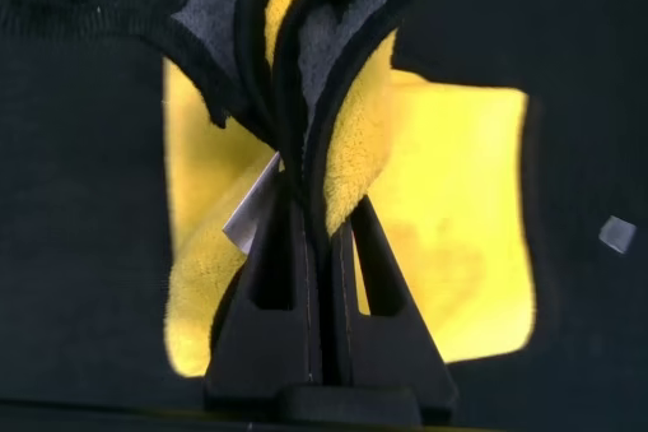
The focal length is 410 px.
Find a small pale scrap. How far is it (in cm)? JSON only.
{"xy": [618, 232], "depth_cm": 22.3}
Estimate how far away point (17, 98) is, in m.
0.187
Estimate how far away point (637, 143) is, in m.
0.234
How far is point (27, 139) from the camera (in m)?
0.185
